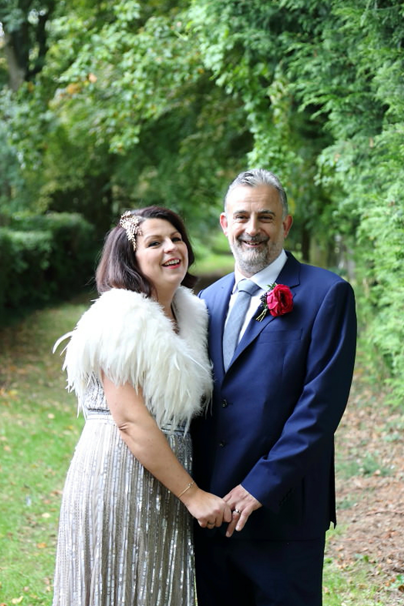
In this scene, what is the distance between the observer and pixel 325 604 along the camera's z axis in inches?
165

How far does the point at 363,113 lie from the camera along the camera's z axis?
5752 millimetres

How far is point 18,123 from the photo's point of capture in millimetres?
11167

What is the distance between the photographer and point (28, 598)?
4512mm

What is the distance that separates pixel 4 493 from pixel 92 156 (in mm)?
10694

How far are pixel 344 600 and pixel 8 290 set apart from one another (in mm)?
10565

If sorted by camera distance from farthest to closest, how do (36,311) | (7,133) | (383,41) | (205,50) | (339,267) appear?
(36,311) → (7,133) → (339,267) → (205,50) → (383,41)

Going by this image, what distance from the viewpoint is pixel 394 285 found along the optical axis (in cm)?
556

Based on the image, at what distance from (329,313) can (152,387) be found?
70 centimetres

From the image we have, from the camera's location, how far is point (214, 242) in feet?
99.5

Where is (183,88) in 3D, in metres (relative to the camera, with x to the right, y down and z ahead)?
(-0.27, -3.22, 10.86)

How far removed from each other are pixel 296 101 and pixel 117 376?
663 cm

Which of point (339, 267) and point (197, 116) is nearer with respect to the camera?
point (339, 267)

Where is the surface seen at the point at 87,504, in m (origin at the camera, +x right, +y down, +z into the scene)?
(-0.42, 0.73, 2.64)

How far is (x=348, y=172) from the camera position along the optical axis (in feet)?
21.1

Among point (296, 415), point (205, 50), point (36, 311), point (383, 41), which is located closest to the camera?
point (296, 415)

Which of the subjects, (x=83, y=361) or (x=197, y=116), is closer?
(x=83, y=361)

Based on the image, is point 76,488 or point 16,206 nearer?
point 76,488

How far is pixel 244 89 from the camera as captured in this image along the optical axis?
304 inches

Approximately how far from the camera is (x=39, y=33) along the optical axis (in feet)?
54.4

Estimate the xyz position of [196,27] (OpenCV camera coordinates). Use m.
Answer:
(-0.05, -2.73, 7.16)

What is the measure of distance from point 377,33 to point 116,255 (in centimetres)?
292

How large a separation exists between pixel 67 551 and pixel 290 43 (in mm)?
4958
